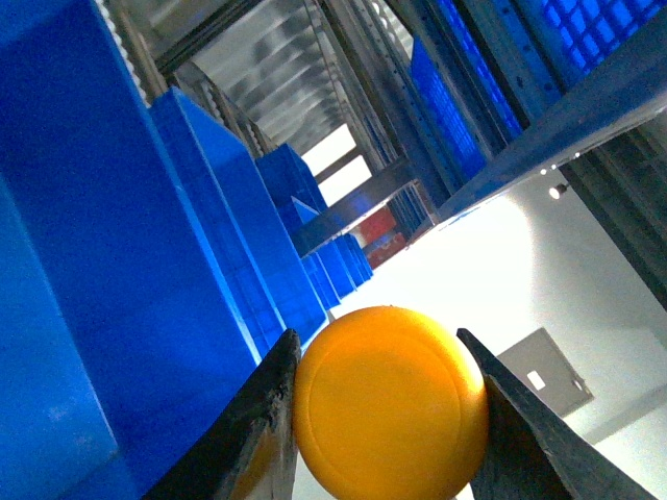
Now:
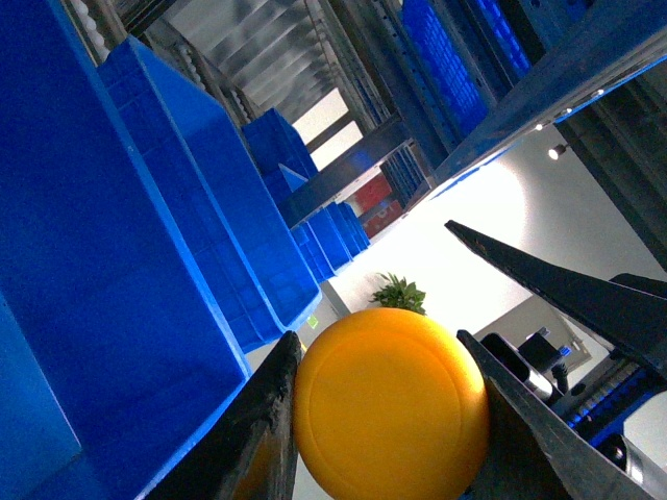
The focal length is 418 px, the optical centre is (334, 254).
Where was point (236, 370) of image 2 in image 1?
hidden
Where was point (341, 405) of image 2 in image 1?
moved
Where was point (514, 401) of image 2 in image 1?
on the gripper
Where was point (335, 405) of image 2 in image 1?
moved
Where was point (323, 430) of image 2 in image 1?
moved
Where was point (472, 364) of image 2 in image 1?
on the gripper
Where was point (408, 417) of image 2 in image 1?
moved
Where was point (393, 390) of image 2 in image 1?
moved
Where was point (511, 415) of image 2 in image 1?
on the gripper
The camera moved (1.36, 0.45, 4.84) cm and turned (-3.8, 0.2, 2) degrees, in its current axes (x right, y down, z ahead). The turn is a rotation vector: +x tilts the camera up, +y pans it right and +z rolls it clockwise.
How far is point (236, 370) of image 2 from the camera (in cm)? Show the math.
Same point in image 1: hidden, so can't triangulate
Depth ≈ 35.1 cm
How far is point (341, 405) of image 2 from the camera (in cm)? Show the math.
Same point in image 1: it moved, so can't triangulate
Depth ≈ 7.8 cm
